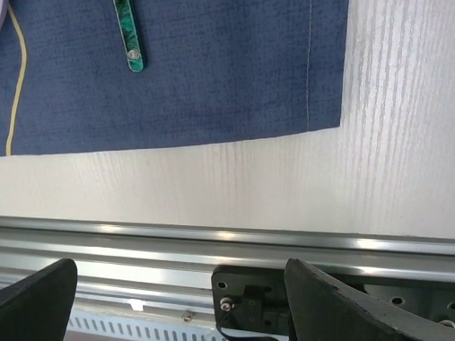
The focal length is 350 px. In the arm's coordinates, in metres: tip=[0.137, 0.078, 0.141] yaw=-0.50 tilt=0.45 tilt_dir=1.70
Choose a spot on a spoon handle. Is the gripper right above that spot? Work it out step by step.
Spoon handle: pixel (127, 33)
Where the gripper would land: (230, 157)
Error right in the picture ~ -0.072 m
Error up in the picture ~ 0.082 m
Picture right, in the arm's axes = (cos(yaw), sin(yaw)) = (cos(-0.50), sin(-0.50)) = (0.878, -0.479)
Picture up, in the arm's axes = (-sin(yaw), cos(yaw)) = (0.479, 0.878)
Move = error right * picture right + error up * picture up = -0.072 * (0.878, -0.479) + 0.082 * (0.479, 0.878) = (-0.024, 0.106) m
New position = tip + move = (0.137, 0.078) + (-0.024, 0.106) = (0.113, 0.184) m
Length of the move = sqrt((-0.024)**2 + 0.106**2) = 0.109 m
Lined up (within 0.02 m)? 0.109 >= 0.02, so no
